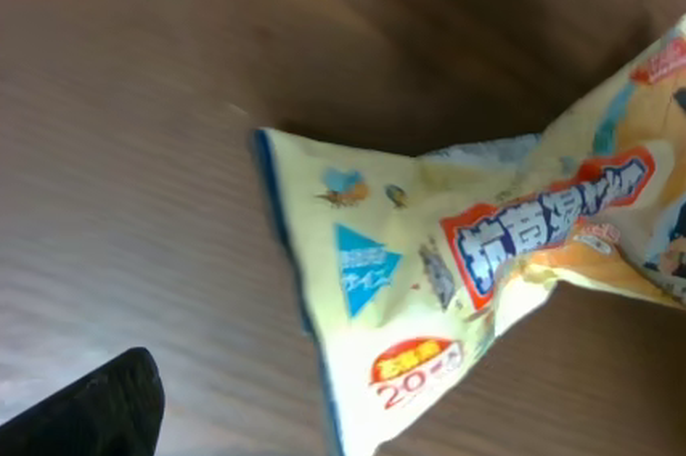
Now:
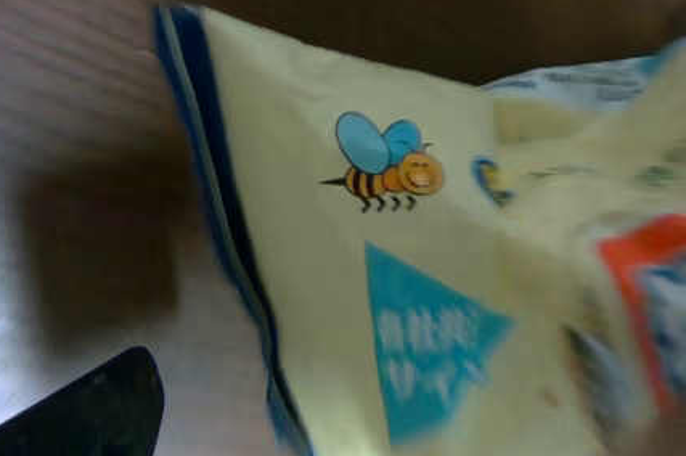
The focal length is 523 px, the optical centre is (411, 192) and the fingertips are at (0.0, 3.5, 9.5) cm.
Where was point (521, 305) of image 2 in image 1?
[405, 248]
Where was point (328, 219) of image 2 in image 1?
[318, 212]
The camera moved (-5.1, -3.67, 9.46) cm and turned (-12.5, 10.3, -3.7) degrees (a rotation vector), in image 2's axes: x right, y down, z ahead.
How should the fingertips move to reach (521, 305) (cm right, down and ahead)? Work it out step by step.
Same point in image 1: (405, 248)
Lens distortion: small
Without the rotation = (405, 248) rotated by (12.5, -10.3, 3.7) degrees = (309, 130)
Shift in x = 309 - 521 = -212 px
Pixels from centre = 309 - 411 = -102 px
Depth = (focal length * move right - pixels from centre * move ahead) / shift = (523 * (-5.1) - (-102) * 9.46) / (-212) = (-2667.3 - (-964.92)) / (-212) = -1702.38 / (-212) = 8.0 cm
Right of the camera = (x - centre x) * depth / focal length = (521 - 411) * 8.0 / 523 = 1.7 cm
Down from the camera = (y - centre y) * depth / focal length = (305 - 192) * 8.0 / 523 = 1.7 cm
From the fingertips = (right, down, depth) - fingertips = (1.7, 1.7, 8.0) - (0.0, 3.5, 9.5) = (1.7, -1.8, -1.5) cm
Between the fingers? no
